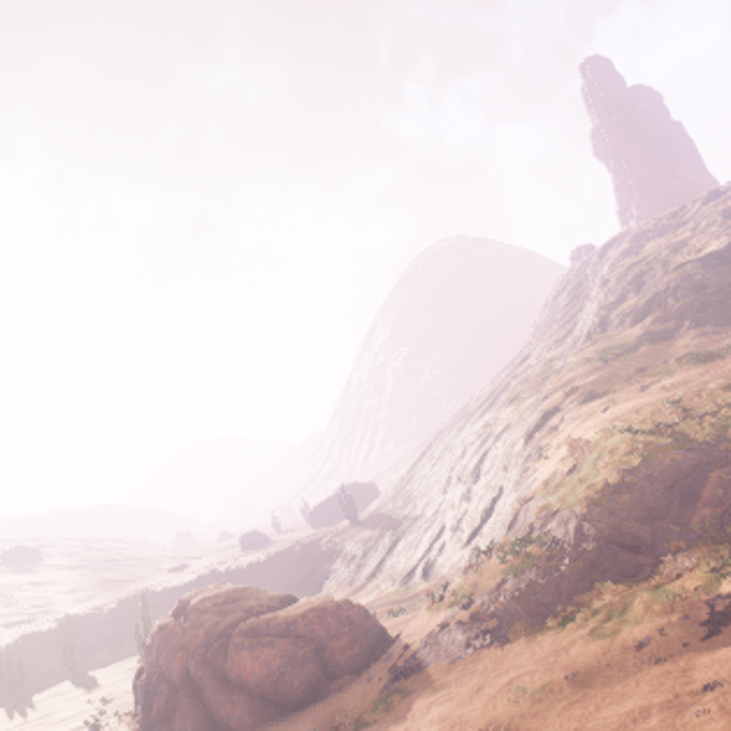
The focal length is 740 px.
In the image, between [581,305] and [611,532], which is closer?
[611,532]

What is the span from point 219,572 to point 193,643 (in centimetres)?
4450

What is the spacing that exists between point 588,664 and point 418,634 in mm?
8114

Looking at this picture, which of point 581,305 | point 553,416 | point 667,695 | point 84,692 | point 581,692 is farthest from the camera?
point 581,305

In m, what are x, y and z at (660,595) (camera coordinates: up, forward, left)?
(-7.00, 24.50, -9.23)

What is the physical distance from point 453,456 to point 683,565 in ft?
129

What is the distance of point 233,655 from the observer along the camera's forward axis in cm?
3057

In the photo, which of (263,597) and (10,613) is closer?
(263,597)

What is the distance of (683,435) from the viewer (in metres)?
32.4

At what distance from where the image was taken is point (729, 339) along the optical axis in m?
45.9

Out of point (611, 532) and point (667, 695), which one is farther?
point (611, 532)

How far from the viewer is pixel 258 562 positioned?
75.8 metres

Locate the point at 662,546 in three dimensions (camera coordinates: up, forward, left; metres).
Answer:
(-6.07, 26.90, -10.31)

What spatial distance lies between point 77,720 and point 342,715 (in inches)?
942

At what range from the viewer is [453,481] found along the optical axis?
187 feet

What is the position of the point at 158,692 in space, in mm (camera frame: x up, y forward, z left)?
(-12847, 31839, 8292)

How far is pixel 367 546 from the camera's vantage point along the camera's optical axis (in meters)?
66.6

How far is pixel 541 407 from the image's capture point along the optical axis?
47508 mm

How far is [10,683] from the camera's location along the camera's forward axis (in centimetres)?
5756

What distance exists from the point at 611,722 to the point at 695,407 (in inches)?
762

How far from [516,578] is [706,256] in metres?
41.1

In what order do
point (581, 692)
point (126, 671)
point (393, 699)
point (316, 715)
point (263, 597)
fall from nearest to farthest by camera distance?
1. point (581, 692)
2. point (393, 699)
3. point (316, 715)
4. point (263, 597)
5. point (126, 671)

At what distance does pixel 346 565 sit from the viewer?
67633 millimetres
